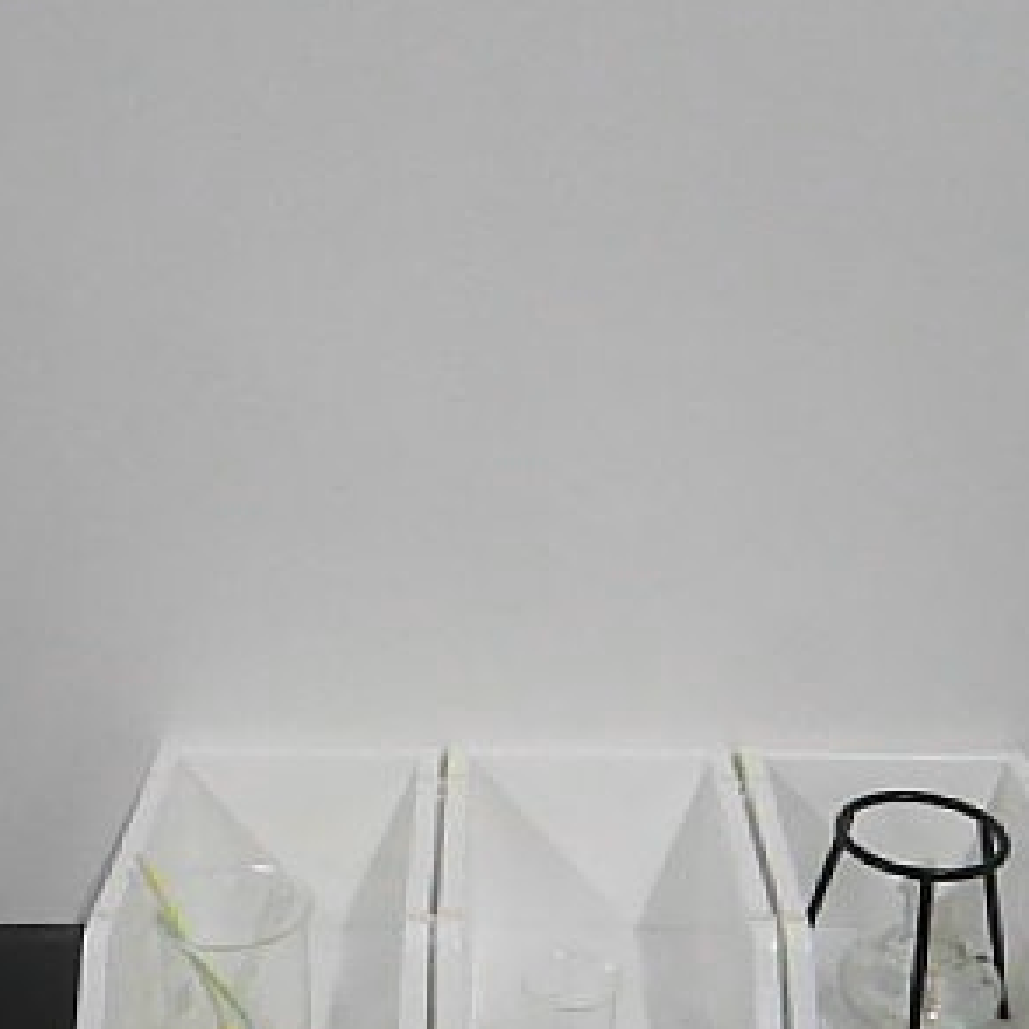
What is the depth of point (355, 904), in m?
0.967
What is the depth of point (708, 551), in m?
0.889
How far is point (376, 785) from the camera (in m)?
0.935
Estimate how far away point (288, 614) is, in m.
0.909
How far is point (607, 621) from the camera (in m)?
0.906
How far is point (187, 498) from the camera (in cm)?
88.0
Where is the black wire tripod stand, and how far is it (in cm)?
(841, 845), 92.7 cm
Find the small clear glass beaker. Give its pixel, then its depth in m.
(568, 988), 0.904 m
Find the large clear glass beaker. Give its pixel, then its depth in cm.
(225, 936), 95.8 cm
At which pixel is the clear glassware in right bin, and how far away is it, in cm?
(911, 985), 85.8 cm
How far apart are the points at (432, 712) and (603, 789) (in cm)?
10.2
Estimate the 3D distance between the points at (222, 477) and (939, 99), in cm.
39.0
